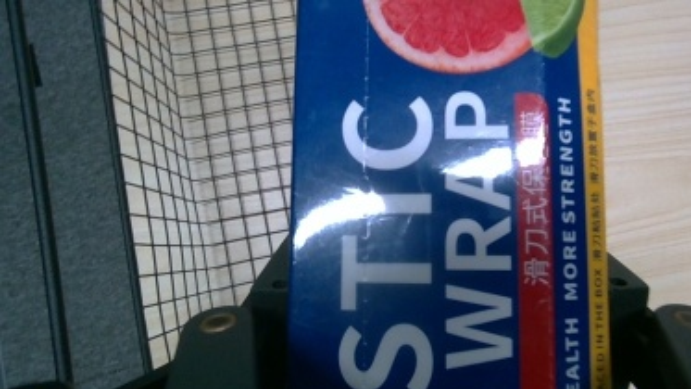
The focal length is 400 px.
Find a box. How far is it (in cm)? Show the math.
Position in the image: (449, 304)
Edge pixels: (293, 222), (603, 222)
Apparent size = 603 - 293 = 310 px
Real size ≈ 5.4 cm
Distance from the camera = focal length * real size / apparent size = 400 * 5.4 / 310 = 7.0 cm
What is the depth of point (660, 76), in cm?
26.4
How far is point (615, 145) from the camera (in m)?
0.26
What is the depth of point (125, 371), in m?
0.87
